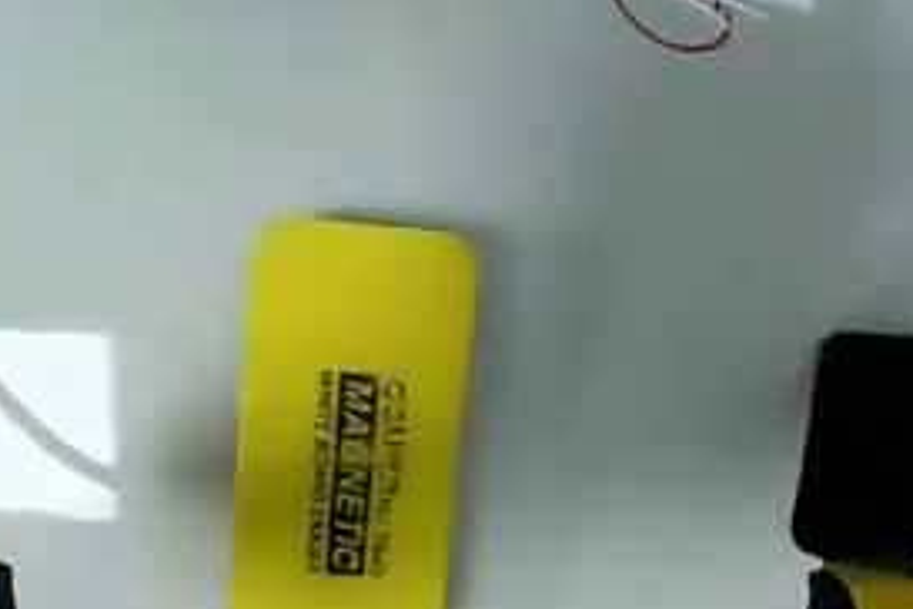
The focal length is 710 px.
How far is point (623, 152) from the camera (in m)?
0.18
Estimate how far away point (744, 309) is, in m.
0.19
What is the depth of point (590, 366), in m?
0.18
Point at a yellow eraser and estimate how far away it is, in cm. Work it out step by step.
Position in the image: (362, 309)
Edges: (238, 449), (455, 470)
Apparent span = √((455 - 238)² + (470 - 449)²) = 218 px
True span ≈ 4.7 cm
Depth = focal length · true span / apparent span = 710 · 4.7 / 218 = 15.3 cm
